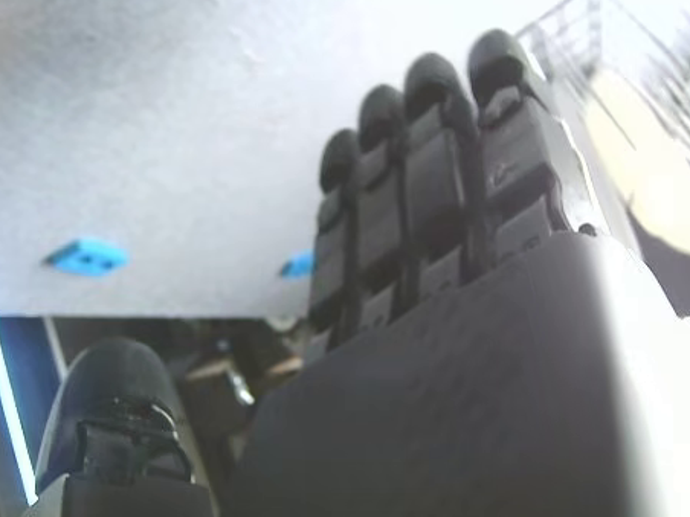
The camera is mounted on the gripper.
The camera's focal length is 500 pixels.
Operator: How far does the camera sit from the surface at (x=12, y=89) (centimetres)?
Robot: 20.4
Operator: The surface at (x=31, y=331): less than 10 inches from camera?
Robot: no
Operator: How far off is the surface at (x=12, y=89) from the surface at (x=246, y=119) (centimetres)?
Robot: 11.4
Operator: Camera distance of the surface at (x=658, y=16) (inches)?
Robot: 15.7
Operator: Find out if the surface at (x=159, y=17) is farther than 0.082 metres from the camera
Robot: yes
